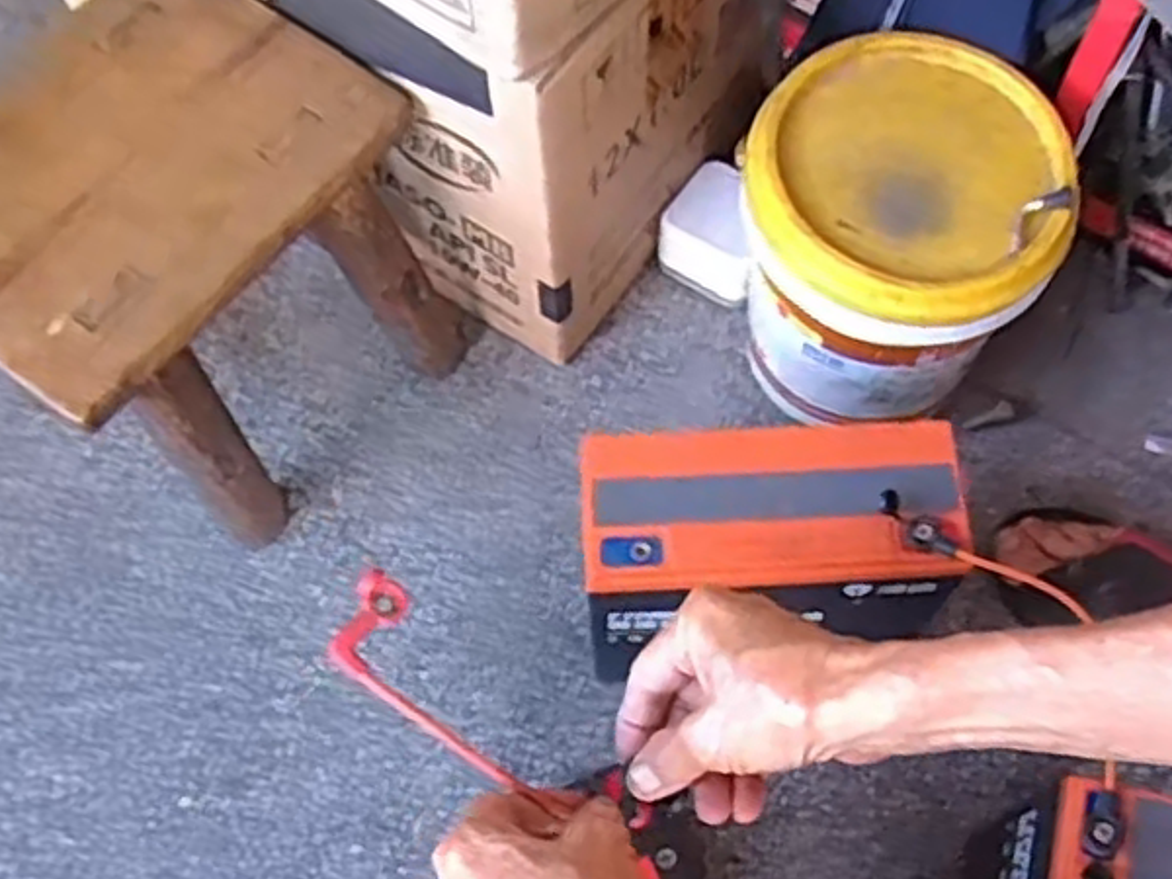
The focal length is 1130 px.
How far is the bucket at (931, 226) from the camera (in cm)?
64.9
